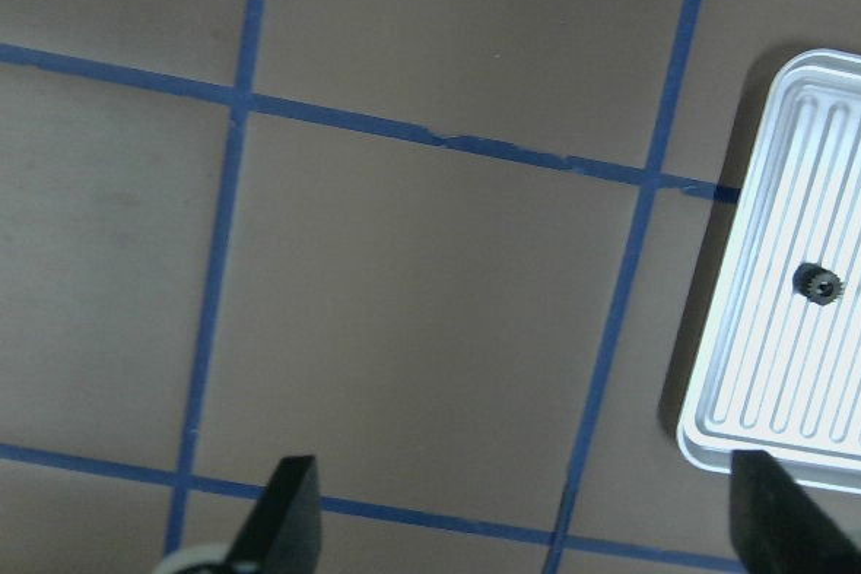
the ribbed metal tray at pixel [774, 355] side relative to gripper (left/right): Right
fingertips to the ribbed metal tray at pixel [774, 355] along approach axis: 26 cm
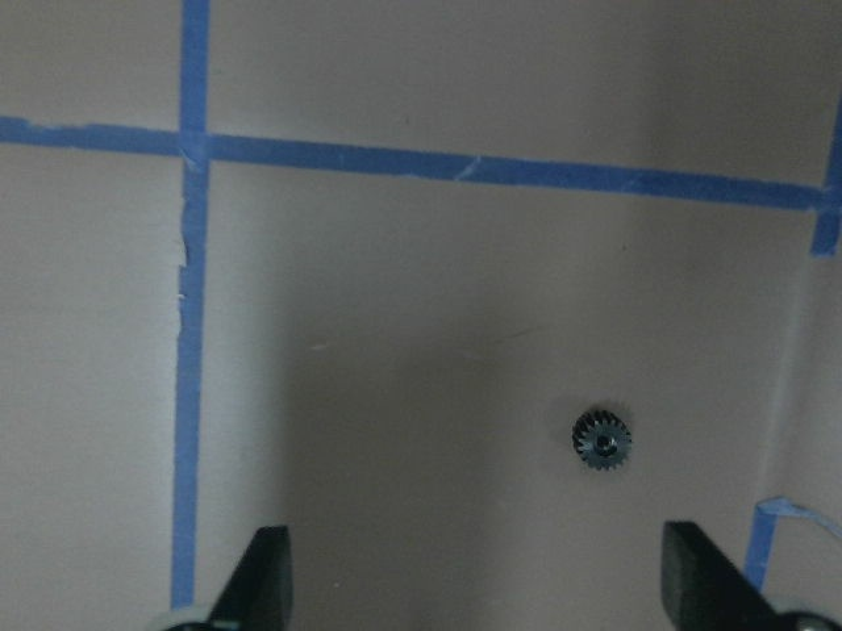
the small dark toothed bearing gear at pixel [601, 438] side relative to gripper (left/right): Right
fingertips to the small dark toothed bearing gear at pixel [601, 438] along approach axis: 8 cm
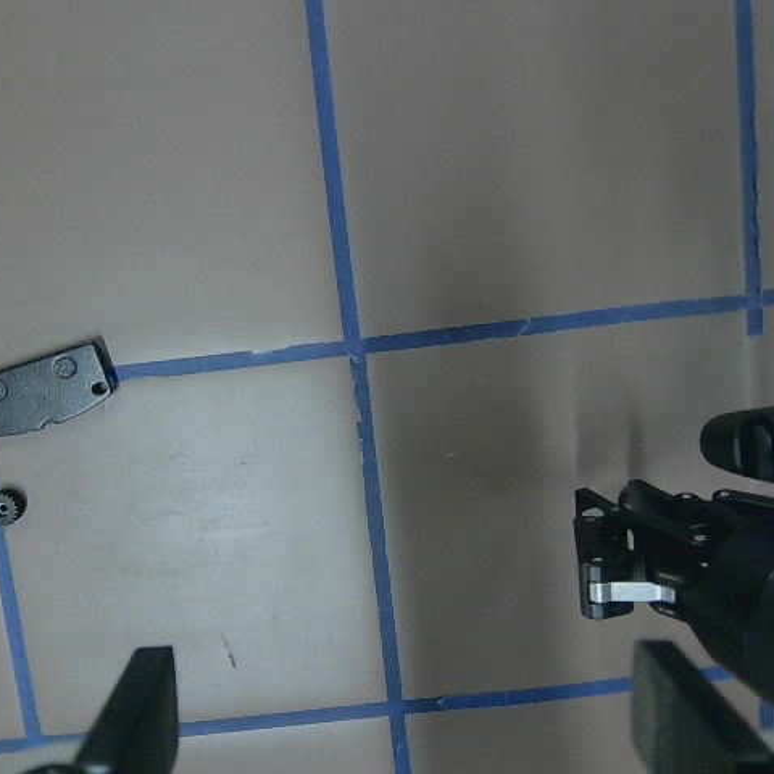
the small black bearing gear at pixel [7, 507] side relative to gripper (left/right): Left
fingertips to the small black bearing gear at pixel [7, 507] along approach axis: 30 cm
